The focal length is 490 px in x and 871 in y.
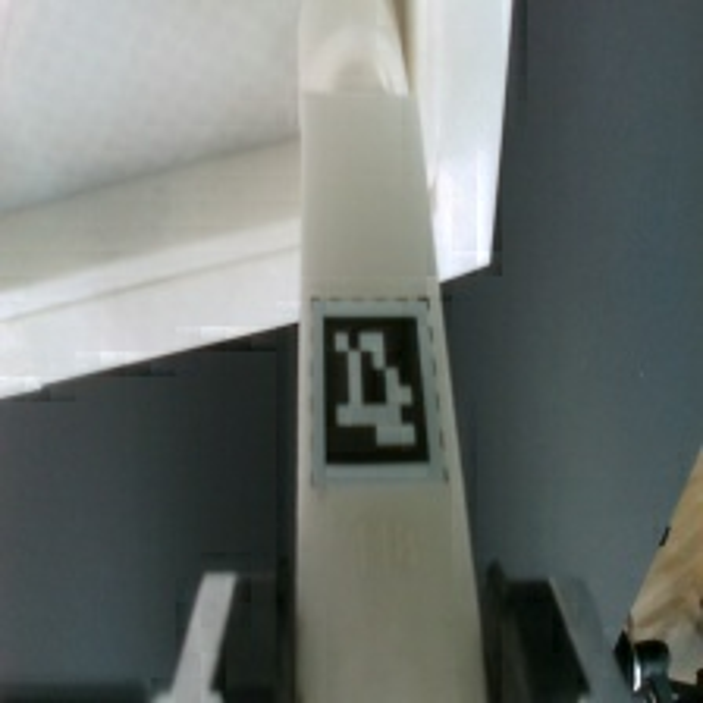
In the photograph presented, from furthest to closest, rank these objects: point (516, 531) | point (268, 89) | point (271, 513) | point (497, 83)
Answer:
point (516, 531)
point (271, 513)
point (268, 89)
point (497, 83)

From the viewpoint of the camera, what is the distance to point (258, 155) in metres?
0.18

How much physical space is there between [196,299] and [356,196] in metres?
0.10

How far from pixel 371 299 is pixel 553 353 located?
0.640ft

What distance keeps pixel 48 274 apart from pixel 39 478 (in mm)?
124

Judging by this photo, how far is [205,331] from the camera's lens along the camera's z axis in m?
0.18

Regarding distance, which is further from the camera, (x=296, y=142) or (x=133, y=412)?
(x=133, y=412)

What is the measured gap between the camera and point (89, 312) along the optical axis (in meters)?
0.17

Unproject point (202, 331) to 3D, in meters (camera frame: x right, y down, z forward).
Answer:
(-0.057, -0.003, 0.182)

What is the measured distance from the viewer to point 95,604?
0.33 m

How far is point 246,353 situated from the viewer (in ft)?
0.77

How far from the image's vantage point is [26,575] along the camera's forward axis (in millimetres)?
304

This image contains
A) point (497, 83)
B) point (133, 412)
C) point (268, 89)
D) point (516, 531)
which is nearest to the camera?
point (497, 83)

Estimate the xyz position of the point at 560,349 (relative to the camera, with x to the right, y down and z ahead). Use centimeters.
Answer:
(10.4, 0.1, 25.4)

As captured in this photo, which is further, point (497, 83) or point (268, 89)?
point (268, 89)

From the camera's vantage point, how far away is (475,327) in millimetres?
241

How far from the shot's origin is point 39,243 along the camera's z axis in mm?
175

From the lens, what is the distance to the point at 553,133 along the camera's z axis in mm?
196

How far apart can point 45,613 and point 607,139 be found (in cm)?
36.0

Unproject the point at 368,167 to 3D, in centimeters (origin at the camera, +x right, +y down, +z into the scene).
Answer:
(0.2, -2.0, 9.8)

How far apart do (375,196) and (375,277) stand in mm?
12

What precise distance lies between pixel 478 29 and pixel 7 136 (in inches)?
6.25
